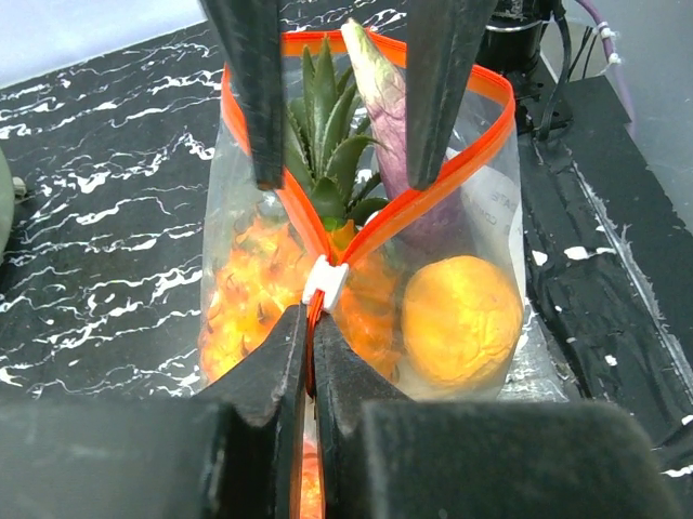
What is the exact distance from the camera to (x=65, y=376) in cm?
42.0

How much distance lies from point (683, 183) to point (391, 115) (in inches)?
13.28

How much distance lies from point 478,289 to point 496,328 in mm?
19

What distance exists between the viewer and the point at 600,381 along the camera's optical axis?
0.349 meters

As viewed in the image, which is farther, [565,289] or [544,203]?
[544,203]

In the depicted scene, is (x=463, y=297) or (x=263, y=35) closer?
(x=263, y=35)

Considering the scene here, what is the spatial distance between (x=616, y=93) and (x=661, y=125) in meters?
0.052

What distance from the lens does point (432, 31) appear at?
0.112 m

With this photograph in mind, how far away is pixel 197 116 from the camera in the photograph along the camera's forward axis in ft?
1.803

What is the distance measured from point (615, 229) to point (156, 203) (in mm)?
440

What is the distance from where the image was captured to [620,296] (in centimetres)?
37.3

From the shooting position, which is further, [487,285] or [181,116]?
[181,116]

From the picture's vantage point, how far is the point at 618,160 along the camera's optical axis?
0.424 m

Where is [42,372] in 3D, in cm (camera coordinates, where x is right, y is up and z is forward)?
(-29.2, -10.9, 42.7)

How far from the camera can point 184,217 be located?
483 mm

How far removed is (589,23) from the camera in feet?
1.653

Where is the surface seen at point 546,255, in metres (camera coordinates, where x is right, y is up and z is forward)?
(0.165, 0.003, 0.399)
